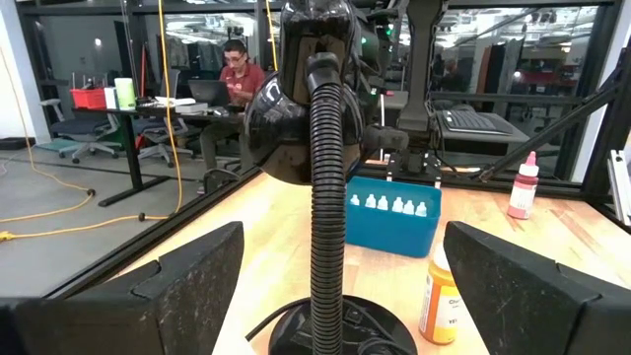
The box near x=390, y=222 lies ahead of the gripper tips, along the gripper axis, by 0.298 metres.
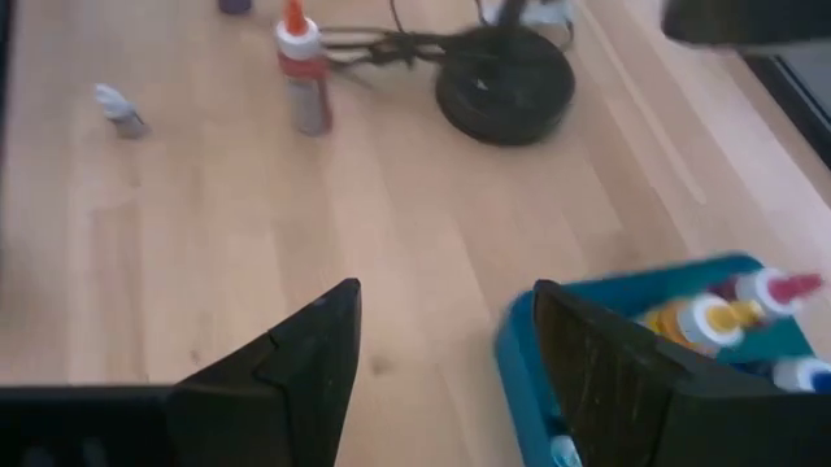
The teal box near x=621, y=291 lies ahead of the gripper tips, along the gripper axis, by 0.156 metres.
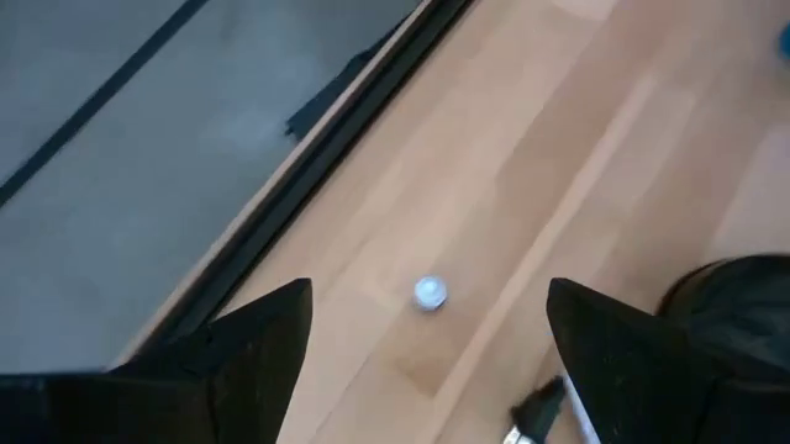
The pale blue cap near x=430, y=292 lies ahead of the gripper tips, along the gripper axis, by 0.110 metres.
